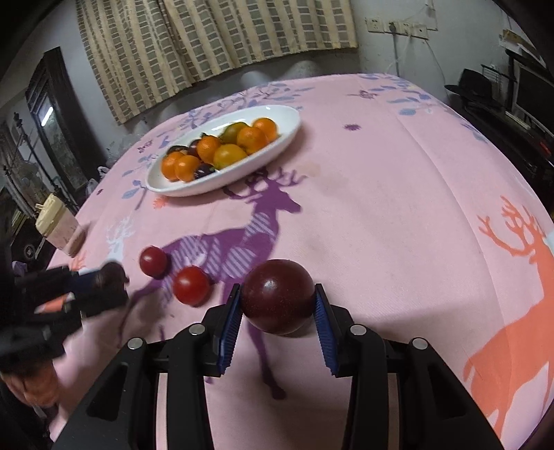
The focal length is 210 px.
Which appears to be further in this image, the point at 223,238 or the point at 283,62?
the point at 283,62

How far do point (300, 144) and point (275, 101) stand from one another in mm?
250

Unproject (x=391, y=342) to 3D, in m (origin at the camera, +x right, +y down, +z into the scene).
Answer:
(0.046, 0.044, 0.071)

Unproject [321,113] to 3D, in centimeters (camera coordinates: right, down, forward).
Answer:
(7.6, -21.9, 33.1)

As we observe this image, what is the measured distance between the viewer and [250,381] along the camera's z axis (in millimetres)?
110

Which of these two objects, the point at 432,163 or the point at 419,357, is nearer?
the point at 419,357

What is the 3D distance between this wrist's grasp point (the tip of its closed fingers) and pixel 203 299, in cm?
6.9

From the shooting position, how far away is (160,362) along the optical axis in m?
0.061

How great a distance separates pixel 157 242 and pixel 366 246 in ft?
0.719

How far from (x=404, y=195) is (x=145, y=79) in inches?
53.44

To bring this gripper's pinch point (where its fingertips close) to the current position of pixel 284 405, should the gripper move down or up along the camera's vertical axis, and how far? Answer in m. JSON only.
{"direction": "down", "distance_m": 0.063}

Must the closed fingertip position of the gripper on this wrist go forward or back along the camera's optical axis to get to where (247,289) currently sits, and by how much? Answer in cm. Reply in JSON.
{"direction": "back", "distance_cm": 2.3}

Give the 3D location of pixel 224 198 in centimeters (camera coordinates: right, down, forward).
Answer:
(-6.2, -4.2, 23.5)

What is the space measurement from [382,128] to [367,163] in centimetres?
9.4

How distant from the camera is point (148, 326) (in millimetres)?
154

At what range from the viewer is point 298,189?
20.9 cm

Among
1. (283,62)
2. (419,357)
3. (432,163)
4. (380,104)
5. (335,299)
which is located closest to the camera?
(419,357)

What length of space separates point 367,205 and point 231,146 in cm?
16.5

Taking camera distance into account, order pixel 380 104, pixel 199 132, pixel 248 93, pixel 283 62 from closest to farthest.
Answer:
1. pixel 380 104
2. pixel 199 132
3. pixel 248 93
4. pixel 283 62

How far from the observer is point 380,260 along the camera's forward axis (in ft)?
0.457

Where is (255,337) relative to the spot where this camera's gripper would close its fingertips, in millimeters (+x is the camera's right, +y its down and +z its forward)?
(-17, 31, 1)

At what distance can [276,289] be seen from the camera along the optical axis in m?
0.097

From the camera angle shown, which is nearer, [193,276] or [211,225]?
[193,276]

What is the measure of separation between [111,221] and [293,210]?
32.9cm

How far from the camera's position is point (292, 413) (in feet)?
0.299

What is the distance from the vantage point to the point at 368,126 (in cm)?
26.0

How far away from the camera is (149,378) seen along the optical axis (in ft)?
0.173
